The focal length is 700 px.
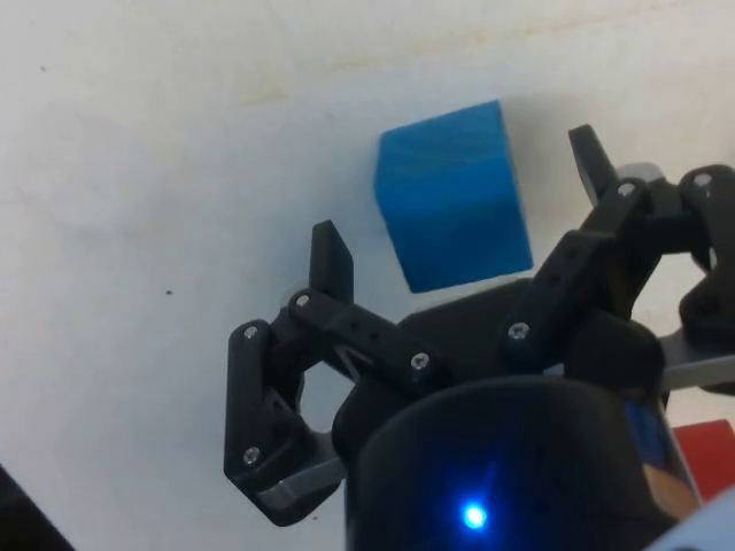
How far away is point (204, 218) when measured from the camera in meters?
0.318

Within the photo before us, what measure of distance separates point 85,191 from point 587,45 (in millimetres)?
220

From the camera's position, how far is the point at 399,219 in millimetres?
250

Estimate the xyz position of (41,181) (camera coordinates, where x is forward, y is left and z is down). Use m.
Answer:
(0.314, 0.146, -0.047)

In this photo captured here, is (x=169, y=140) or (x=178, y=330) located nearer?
(x=169, y=140)

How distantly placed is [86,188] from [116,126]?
3.6 cm

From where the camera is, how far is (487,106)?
27.4cm

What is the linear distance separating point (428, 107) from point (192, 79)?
0.313 ft

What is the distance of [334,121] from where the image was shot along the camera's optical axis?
28.7 centimetres

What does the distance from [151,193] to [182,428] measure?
15.3 centimetres

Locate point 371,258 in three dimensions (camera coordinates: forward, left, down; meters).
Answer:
(0.324, -0.001, -0.014)

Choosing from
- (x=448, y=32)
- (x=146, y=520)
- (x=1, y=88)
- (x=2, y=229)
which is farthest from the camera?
(x=146, y=520)

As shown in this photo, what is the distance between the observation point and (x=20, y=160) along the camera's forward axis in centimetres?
30.8

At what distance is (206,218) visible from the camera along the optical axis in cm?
31.8

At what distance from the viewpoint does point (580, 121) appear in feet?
0.916

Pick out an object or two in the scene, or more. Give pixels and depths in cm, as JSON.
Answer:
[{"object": "blue cube", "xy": [453, 194], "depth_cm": 24.3}]

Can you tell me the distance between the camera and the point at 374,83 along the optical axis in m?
0.276

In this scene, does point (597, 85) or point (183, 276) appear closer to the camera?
point (597, 85)
